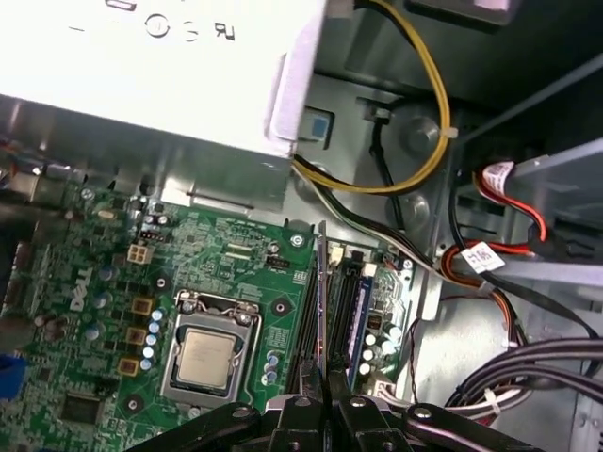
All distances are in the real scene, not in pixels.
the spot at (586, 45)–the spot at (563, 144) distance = 2 inches
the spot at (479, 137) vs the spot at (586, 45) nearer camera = The spot at (586, 45)
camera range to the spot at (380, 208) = 10 inches
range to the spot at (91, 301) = 9 inches
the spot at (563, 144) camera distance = 6 inches
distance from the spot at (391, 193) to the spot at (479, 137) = 3 inches
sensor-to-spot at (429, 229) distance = 10 inches
